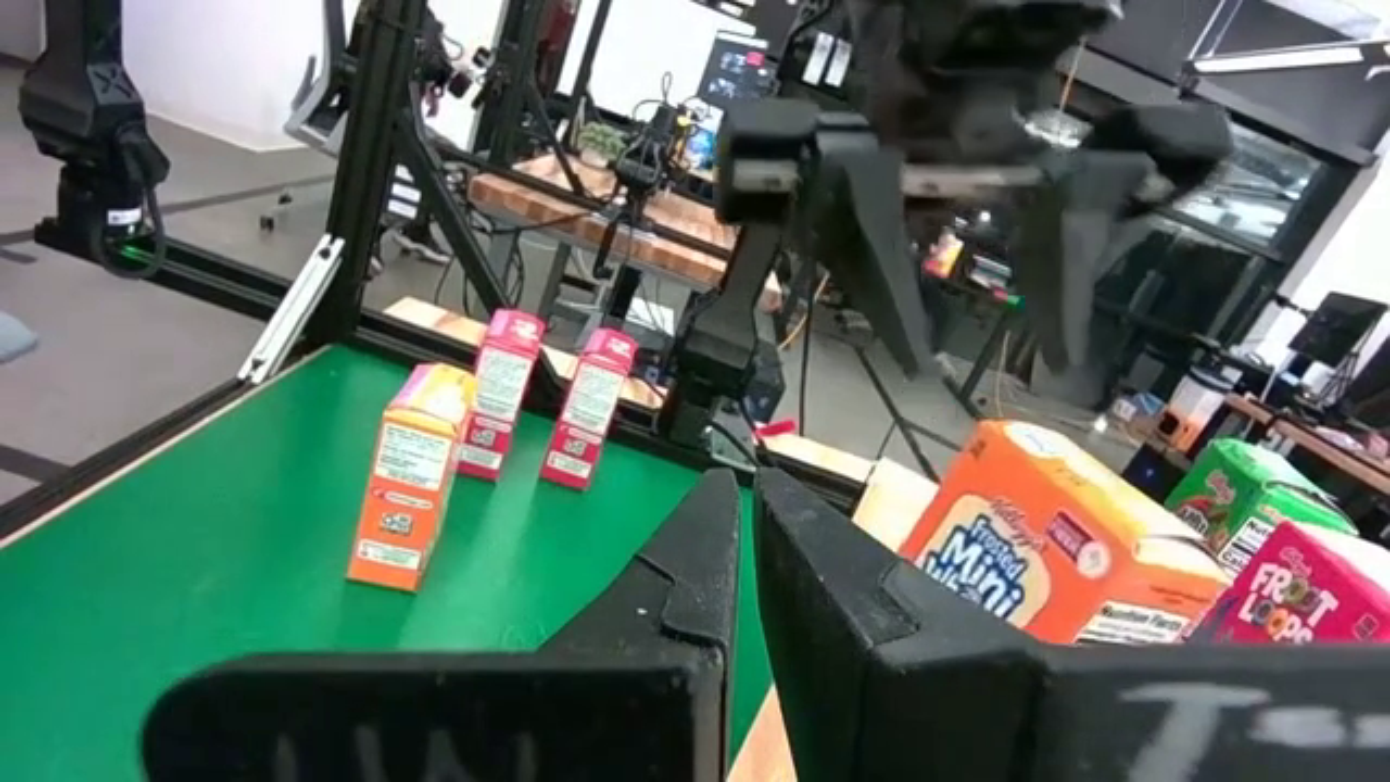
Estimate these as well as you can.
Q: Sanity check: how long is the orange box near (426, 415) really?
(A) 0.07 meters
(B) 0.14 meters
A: (B) 0.14 meters
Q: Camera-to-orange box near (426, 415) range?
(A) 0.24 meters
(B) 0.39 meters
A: (B) 0.39 meters
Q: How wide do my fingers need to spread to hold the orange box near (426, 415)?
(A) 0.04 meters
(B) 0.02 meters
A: (A) 0.04 meters
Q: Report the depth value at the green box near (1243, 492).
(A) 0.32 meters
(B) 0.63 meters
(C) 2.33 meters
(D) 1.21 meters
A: (A) 0.32 meters
